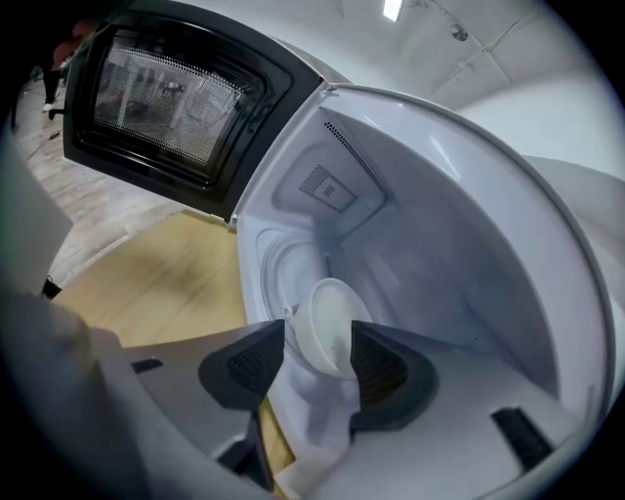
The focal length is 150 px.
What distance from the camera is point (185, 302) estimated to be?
0.131 meters

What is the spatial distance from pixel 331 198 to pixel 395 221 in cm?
15.6

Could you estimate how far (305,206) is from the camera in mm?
276

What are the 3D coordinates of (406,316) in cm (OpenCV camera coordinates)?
(19.6, 14.2, 27.2)

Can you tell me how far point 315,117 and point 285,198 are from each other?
0.424 feet

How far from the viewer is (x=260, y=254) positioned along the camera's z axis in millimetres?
192

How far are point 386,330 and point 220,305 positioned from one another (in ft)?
0.590

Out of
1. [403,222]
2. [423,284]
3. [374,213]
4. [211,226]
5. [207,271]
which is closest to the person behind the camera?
[207,271]

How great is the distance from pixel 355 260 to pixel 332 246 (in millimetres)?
71

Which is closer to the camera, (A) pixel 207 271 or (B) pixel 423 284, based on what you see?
(A) pixel 207 271

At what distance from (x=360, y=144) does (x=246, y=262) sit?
219mm

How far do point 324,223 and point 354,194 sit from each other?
0.304ft

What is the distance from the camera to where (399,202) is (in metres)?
0.275

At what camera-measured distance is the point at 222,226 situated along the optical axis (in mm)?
227

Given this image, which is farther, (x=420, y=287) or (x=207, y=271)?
(x=420, y=287)

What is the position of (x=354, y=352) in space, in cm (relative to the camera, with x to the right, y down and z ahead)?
(2.7, 7.0, 8.8)

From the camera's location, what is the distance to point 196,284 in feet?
0.495

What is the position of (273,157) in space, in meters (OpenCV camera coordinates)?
(-0.055, -0.124, 0.173)

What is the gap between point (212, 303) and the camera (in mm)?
152

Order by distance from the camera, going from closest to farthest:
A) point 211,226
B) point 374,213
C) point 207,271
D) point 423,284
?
point 207,271 < point 211,226 < point 423,284 < point 374,213

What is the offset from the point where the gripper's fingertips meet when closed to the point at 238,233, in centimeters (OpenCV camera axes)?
(-11.2, -7.9, 10.6)

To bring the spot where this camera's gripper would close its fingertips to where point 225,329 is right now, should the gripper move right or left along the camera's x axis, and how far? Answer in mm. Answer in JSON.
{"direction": "left", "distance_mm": 98}

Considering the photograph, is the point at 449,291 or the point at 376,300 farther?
the point at 376,300

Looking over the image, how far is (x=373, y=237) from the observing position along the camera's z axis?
1.149ft

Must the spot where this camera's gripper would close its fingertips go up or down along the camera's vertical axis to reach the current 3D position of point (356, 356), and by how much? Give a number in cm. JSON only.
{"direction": "down", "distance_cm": 1.9}

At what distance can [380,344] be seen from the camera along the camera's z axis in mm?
62

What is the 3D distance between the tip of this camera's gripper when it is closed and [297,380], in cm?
7.7
